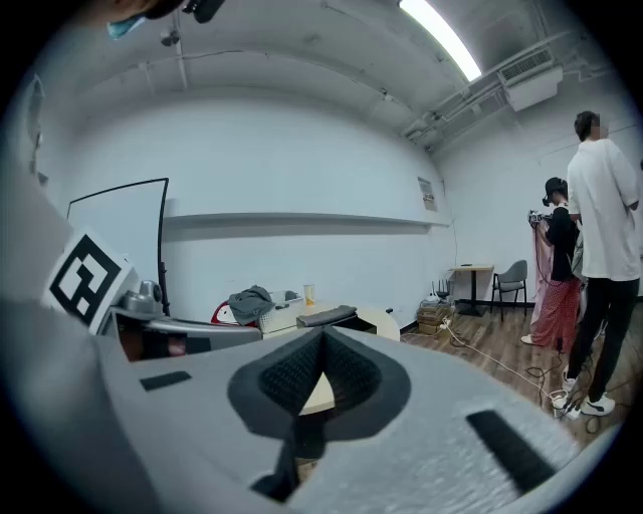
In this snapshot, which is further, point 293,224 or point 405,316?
point 405,316

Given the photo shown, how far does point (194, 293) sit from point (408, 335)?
231.7 cm

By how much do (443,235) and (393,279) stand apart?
1.476 metres

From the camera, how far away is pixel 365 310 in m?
0.849

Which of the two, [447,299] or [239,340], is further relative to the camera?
[447,299]

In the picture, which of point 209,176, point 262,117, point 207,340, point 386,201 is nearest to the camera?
point 207,340

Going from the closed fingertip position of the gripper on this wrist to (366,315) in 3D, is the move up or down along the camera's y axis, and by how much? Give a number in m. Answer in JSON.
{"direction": "down", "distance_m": 0.281}

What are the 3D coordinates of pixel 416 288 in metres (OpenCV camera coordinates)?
(1.308, 0.485, 1.903)

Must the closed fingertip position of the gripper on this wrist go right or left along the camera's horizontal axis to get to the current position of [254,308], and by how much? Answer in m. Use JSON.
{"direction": "left", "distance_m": 0.292}

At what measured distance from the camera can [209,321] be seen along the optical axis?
3.142 ft

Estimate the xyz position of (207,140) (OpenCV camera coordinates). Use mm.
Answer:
(-992, -981, 922)

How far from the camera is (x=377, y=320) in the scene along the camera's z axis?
2.257 feet

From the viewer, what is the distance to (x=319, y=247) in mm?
1386

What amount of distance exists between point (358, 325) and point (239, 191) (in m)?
1.183

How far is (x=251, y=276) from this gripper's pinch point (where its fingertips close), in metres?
1.174

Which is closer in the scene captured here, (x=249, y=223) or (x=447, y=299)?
(x=249, y=223)

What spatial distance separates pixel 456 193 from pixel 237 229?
3359 mm

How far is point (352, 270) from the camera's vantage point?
1500 mm

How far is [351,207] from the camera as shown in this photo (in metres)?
1.393

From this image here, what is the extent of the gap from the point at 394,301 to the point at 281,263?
4.584ft

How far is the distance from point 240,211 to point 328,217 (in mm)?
748

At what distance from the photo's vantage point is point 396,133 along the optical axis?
1962 millimetres

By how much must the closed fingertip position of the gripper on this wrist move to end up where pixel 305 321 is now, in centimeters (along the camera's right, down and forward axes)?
(-6.1, 21.5, 46.0)

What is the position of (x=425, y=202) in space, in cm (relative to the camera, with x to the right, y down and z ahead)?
(155.7, -79.1, 198.5)

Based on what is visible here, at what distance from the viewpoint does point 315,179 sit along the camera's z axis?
4.202 feet

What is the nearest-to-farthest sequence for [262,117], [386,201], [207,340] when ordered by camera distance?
[207,340]
[262,117]
[386,201]

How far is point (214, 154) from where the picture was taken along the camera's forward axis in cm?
94.7
